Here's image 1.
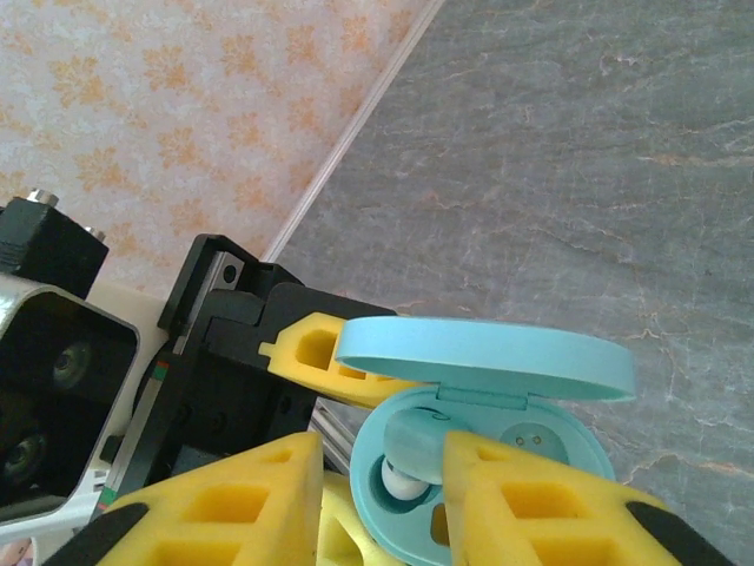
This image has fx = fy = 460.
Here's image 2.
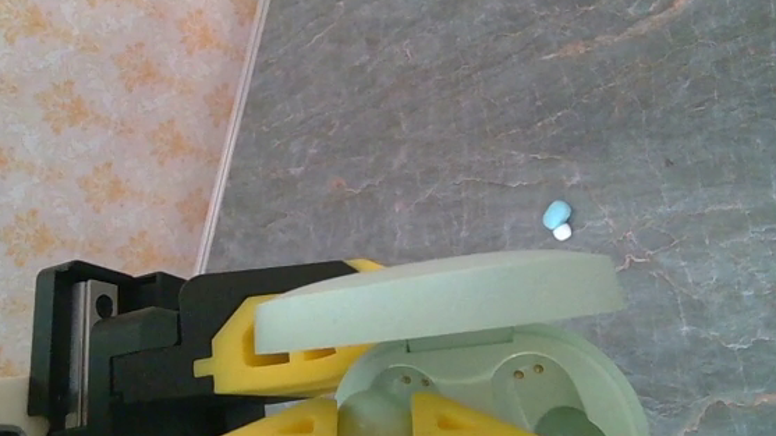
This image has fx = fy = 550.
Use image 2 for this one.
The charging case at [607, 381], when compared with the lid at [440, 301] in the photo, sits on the right.
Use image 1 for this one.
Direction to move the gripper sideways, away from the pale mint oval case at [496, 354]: left.
